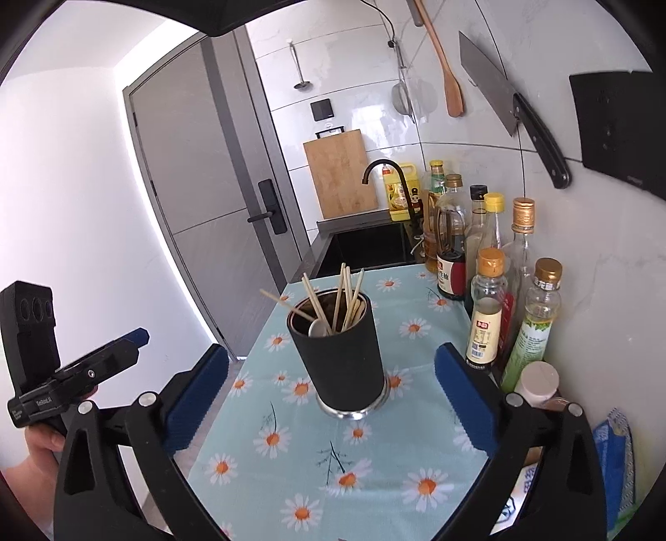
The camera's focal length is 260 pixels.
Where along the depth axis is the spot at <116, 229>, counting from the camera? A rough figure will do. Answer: Around 106 cm.
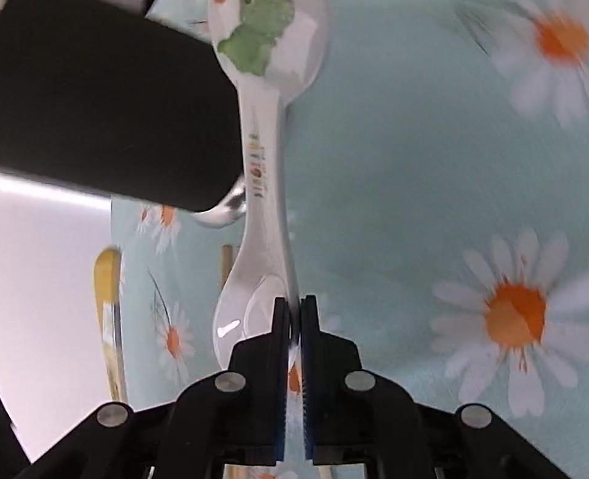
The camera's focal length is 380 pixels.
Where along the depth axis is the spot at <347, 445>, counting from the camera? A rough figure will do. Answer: Around 7 cm.
